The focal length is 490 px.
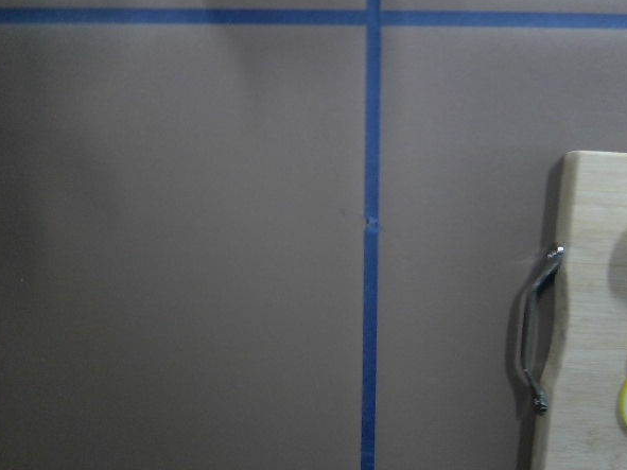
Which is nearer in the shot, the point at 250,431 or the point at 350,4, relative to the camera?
the point at 350,4

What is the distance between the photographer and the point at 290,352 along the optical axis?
0.34m

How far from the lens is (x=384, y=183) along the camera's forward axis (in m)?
0.33

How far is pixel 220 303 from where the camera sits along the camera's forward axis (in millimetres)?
339

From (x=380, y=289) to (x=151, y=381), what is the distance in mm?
172

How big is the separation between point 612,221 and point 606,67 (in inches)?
4.06

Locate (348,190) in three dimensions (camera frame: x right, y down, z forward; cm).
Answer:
(2.4, -3.0, 33.4)

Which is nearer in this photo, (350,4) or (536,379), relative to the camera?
(350,4)

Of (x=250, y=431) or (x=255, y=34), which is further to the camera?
(x=250, y=431)

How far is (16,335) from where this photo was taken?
0.34 metres

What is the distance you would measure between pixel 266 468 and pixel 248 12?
1.027ft

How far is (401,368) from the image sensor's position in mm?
346

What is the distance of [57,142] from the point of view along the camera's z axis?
32.7 cm

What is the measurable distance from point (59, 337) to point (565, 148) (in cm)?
36.9

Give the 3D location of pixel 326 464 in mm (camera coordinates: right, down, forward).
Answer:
(9, 164, 351)

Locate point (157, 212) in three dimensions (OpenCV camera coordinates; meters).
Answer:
(-0.105, -0.015, 0.333)

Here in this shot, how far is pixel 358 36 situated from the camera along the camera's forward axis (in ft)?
1.07

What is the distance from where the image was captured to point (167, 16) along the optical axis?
0.32 metres

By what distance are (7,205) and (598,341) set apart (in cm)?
40.7

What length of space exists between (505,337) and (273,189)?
0.630 ft

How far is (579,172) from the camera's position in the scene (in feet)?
1.06
